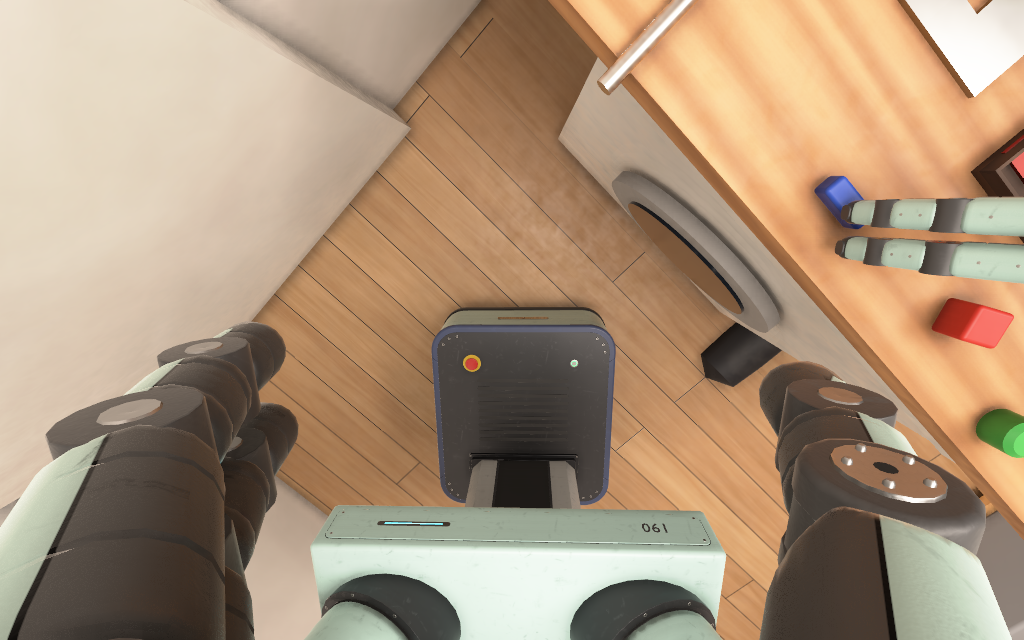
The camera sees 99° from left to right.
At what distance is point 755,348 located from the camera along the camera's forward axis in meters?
1.313

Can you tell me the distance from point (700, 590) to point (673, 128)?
0.529 meters

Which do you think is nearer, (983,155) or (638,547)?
(983,155)

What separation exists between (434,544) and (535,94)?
1.139 metres

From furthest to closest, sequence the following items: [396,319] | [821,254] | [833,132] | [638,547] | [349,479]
[349,479]
[396,319]
[638,547]
[821,254]
[833,132]

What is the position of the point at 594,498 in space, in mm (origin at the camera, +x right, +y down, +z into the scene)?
(237, 513, 1265)

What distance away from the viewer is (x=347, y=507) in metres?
0.609

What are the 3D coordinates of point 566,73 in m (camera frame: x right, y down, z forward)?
(0.149, -0.674, 1.202)

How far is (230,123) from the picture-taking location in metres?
0.623

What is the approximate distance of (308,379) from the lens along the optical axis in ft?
4.873

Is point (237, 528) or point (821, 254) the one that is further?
point (821, 254)

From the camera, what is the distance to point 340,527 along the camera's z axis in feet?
1.871

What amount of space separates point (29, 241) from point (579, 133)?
87.9 cm

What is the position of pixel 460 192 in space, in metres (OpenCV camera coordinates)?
(-0.152, -0.377, 1.299)

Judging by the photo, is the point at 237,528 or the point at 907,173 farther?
the point at 907,173

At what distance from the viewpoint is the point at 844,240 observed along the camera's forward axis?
384mm

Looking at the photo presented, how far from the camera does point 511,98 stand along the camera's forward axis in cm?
122.5

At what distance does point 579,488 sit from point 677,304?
62.8 centimetres

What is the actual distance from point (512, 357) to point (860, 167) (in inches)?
33.71

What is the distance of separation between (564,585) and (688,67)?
1.889 ft

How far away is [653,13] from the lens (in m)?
0.370

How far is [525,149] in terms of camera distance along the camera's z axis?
4.133 feet

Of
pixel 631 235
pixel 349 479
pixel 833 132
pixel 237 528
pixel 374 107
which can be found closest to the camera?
pixel 237 528
